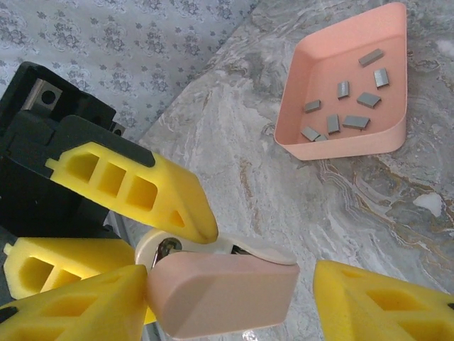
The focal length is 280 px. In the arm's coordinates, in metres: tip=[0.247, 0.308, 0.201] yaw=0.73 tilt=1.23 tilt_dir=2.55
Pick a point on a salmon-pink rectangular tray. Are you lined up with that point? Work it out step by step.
Salmon-pink rectangular tray: at (327, 56)
Going straight down, the gripper lands at: (231, 275)
Gap right in the image ≈ 0.062 m
Gap up in the image ≈ 0.338 m
Image right, in the arm's axes = (cos(yaw), sin(yaw)) = (cos(0.73), sin(0.73)) = (0.745, 0.667)
Image up, in the arm's axes = (-sin(yaw), cos(yaw)) = (-0.667, 0.745)
Move = gap right * image right + gap up * image up = 0.062 * (0.745, 0.667) + 0.338 * (-0.667, 0.745) = (-0.179, 0.293) m
Goal = tip + move = (0.247, 0.308) + (-0.179, 0.293) = (0.068, 0.601) m
Distance to move = sqrt((-0.179)^2 + 0.293^2) = 0.343 m
Lined up (within 0.02 m)? 0.343 >= 0.02, so no
